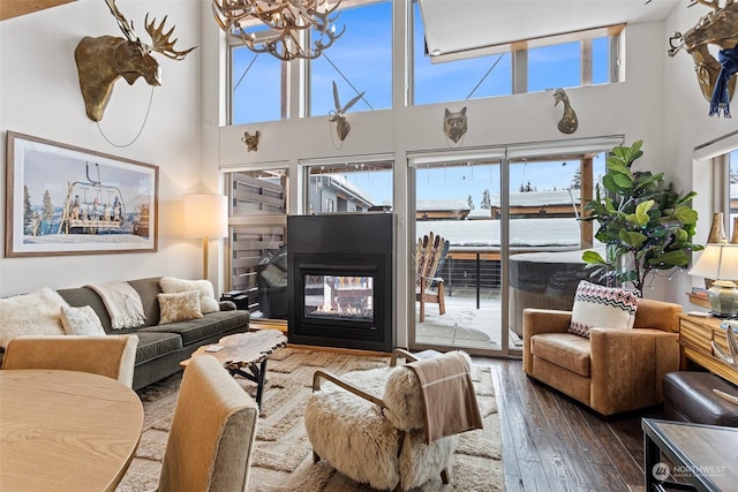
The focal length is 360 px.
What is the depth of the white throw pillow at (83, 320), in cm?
273.4
